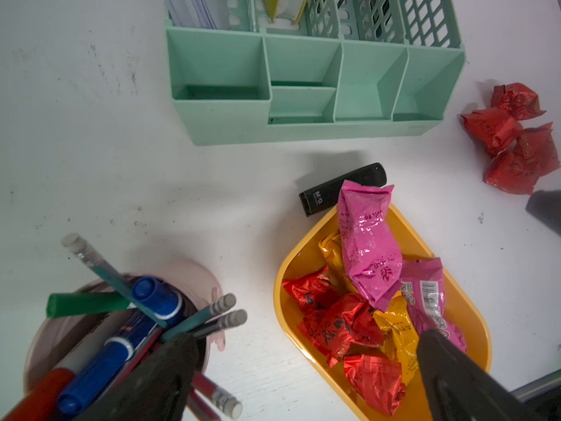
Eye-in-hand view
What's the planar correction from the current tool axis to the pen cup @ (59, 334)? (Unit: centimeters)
Move the gripper 15.6 cm to the left and 4.4 cm down.
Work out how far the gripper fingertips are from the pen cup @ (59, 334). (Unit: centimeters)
Something like 16.6 cm.
